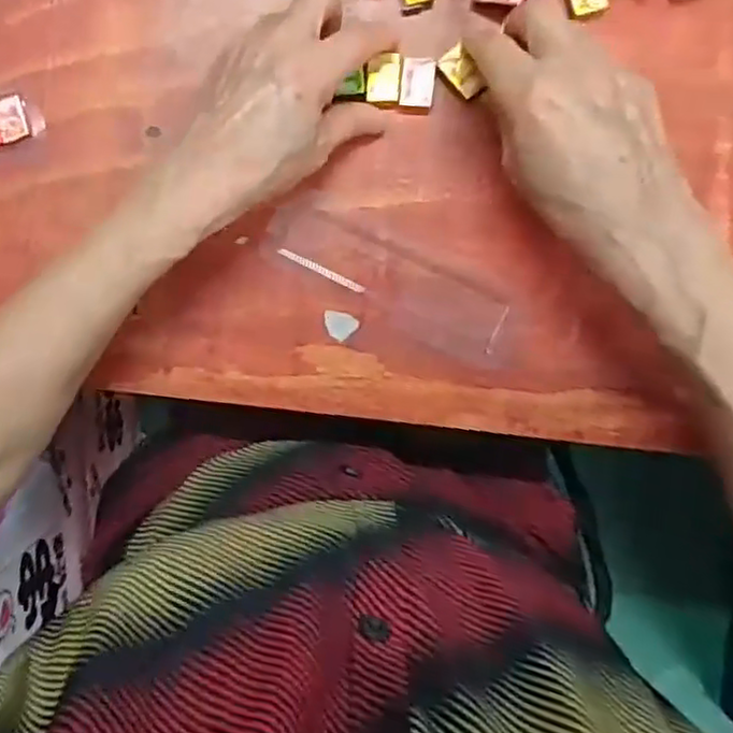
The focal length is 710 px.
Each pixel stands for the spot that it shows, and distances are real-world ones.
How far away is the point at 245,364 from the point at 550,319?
6.34 inches

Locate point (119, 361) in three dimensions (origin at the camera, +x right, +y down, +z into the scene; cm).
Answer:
(-14.0, -0.3, 38.5)

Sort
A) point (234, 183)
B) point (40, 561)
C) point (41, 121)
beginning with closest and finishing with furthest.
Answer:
1. point (234, 183)
2. point (41, 121)
3. point (40, 561)

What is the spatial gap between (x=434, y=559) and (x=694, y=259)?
0.172 m

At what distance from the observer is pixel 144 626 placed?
0.292 meters

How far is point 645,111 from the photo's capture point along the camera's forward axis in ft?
1.074

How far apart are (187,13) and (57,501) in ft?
1.582

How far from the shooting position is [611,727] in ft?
0.971

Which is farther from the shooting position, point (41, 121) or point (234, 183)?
point (41, 121)

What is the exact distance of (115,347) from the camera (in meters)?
0.382

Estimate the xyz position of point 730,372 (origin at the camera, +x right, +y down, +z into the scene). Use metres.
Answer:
(0.140, -0.002, 0.329)

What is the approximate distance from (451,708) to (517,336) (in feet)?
0.589

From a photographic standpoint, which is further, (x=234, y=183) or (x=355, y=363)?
(x=355, y=363)

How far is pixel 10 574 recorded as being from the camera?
22.04 inches

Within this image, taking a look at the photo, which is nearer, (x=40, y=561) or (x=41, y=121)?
(x=41, y=121)

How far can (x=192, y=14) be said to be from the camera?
0.366 meters

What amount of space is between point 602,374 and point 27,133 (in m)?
0.335

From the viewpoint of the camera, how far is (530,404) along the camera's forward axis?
0.402 meters

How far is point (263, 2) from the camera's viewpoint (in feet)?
1.205

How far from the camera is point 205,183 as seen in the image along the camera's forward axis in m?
0.312

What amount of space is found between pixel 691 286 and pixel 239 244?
21.0cm

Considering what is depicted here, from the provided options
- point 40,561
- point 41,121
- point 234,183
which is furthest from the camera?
point 40,561

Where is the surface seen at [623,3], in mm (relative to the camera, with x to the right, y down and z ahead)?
(127, -188, 378)
